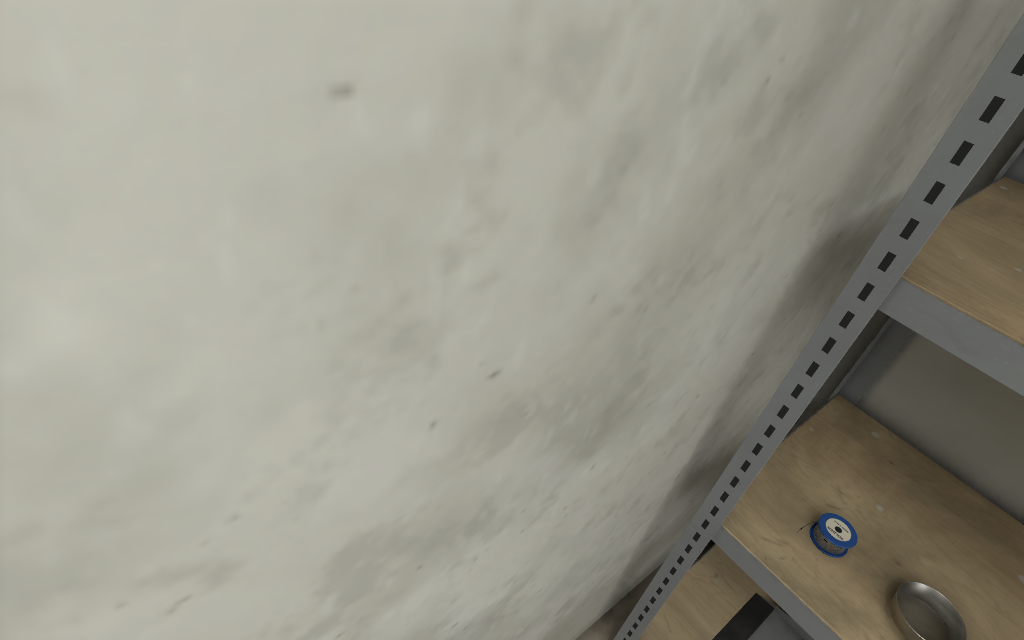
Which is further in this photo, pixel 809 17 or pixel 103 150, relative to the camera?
pixel 809 17

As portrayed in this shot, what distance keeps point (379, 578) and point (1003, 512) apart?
3.489 feet

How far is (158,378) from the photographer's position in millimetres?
216

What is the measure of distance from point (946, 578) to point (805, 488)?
0.214 m

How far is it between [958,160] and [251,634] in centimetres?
65.8

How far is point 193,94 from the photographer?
0.168m

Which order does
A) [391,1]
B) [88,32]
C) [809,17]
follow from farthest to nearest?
[809,17], [391,1], [88,32]

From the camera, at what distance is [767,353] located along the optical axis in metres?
0.814

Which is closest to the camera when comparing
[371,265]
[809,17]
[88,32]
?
[88,32]

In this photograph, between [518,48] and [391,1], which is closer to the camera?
[391,1]

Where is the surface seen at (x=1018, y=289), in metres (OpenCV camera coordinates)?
(0.508, -0.031, 0.584)

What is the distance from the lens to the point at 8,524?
212 mm

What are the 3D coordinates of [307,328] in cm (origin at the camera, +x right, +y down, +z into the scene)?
(-8.7, 0.4, 24.8)

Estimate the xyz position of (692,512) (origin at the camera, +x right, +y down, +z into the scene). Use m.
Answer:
(0.387, 0.412, 1.247)

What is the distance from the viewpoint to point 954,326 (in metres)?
0.547

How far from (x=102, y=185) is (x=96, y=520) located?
5.85 inches

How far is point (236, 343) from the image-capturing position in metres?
0.229

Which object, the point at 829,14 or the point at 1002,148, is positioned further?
the point at 1002,148

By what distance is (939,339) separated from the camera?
1.838 feet

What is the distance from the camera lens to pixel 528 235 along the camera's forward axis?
0.307 m

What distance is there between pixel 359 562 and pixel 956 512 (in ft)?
3.305

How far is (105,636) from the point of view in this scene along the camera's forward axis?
283 mm
